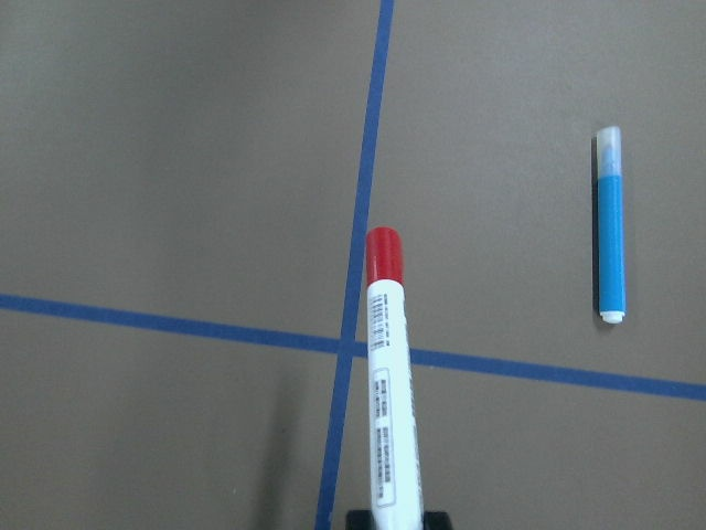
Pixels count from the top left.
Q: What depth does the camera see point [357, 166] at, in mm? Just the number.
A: 367
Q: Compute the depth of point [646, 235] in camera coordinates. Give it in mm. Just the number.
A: 351
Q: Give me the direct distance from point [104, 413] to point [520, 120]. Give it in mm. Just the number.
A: 353
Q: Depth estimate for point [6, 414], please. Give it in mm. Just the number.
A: 339
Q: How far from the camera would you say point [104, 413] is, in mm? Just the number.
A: 337
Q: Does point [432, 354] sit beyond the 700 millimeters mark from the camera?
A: Nope.
